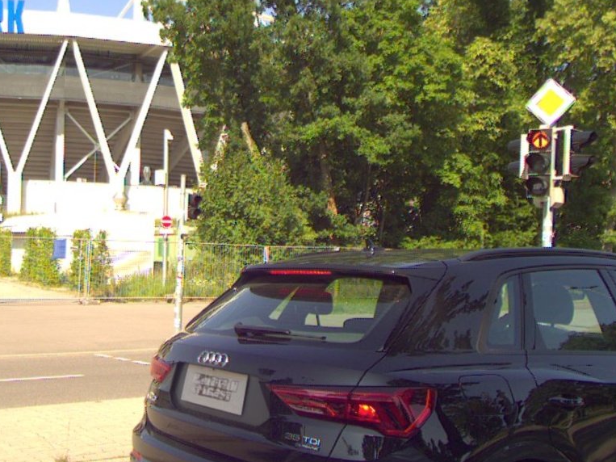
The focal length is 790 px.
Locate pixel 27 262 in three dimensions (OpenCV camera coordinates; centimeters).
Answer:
(-1210, 126, 3299)

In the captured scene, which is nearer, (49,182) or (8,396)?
(8,396)

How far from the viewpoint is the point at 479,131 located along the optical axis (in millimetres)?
40163

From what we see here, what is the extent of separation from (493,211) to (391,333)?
40.4m

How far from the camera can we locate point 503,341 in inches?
131

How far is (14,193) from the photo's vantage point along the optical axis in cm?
7194

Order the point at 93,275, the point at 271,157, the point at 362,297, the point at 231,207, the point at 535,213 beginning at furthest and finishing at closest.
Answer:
the point at 535,213 → the point at 271,157 → the point at 231,207 → the point at 93,275 → the point at 362,297

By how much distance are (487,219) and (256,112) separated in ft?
40.8

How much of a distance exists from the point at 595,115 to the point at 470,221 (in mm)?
7091

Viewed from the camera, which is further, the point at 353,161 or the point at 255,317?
the point at 353,161

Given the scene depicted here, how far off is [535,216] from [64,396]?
125 ft

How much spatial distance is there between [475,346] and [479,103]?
3865 centimetres

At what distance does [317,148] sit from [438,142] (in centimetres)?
646

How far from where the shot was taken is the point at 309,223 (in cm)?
3715

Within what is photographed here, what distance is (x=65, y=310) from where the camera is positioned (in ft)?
66.5

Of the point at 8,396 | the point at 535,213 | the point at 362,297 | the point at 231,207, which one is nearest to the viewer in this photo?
the point at 362,297

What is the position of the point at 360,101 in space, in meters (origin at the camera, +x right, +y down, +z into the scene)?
(1.87, -4.81, 32.24)

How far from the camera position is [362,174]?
37.5 meters

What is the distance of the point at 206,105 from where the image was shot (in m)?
46.9

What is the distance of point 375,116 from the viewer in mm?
37304

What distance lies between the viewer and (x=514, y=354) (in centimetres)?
353

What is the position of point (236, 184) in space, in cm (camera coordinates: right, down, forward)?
(-277, -171, 3084)
